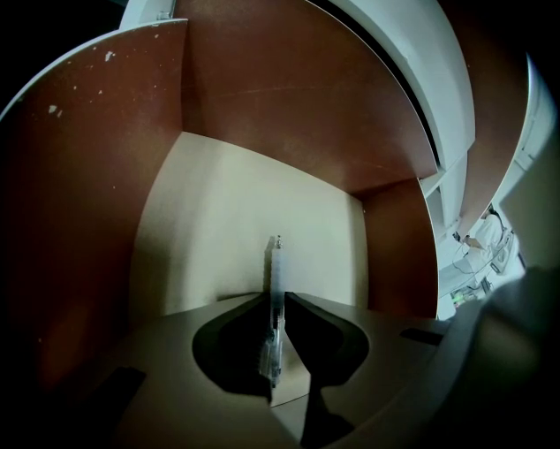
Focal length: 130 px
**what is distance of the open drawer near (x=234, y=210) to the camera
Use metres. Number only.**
0.110

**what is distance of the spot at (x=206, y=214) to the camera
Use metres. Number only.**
0.098

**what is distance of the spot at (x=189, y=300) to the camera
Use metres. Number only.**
0.080

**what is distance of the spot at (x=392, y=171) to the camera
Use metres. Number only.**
0.132

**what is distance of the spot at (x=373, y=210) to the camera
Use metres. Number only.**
0.196

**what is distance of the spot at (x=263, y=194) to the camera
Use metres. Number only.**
0.126

